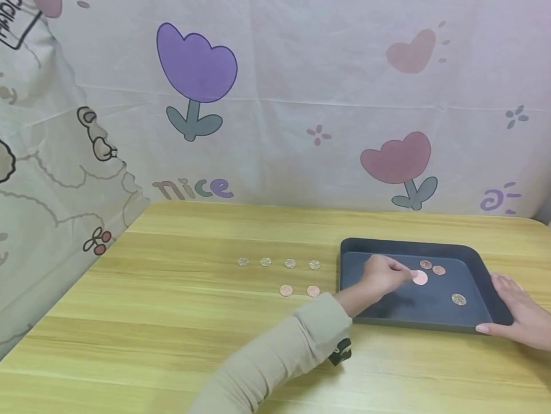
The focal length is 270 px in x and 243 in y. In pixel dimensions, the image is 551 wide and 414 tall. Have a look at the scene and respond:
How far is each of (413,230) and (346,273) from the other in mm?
196

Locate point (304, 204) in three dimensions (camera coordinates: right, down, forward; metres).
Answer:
(0.076, -0.008, 0.685)

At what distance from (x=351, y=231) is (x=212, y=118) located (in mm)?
398

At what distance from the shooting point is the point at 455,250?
51.1 centimetres

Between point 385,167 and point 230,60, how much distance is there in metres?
0.381

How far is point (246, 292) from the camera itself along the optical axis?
0.496 metres

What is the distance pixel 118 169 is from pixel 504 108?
81.3 centimetres

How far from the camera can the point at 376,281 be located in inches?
13.91

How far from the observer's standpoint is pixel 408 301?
0.445 meters

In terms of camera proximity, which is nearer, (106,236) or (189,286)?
(189,286)

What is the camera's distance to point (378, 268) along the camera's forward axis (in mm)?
377

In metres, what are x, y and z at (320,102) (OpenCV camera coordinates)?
(0.083, -0.215, 0.484)

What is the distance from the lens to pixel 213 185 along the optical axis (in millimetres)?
697

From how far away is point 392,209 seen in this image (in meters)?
0.651

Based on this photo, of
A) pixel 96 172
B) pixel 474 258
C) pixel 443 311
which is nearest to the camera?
pixel 443 311

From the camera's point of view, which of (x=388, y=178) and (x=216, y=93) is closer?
(x=216, y=93)

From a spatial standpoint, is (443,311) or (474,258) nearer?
(443,311)

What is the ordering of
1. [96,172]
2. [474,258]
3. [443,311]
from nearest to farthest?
[443,311], [474,258], [96,172]

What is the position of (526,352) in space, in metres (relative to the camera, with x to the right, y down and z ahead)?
(0.380, 0.246, 0.360)

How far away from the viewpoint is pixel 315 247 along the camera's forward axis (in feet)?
1.870

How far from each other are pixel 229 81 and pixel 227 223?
0.340m

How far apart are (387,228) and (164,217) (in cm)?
53.7

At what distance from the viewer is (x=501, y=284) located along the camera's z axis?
1.341 ft
